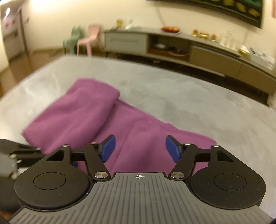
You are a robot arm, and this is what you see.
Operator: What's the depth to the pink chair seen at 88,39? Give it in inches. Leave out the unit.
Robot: 69.9
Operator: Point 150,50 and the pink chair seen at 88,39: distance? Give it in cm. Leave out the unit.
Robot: 116.8
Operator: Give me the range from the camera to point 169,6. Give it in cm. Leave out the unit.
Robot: 115.2
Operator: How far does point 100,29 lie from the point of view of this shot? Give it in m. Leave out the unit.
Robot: 1.710
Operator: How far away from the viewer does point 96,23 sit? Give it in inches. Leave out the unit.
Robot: 64.8
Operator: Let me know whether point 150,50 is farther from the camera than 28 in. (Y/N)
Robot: Y
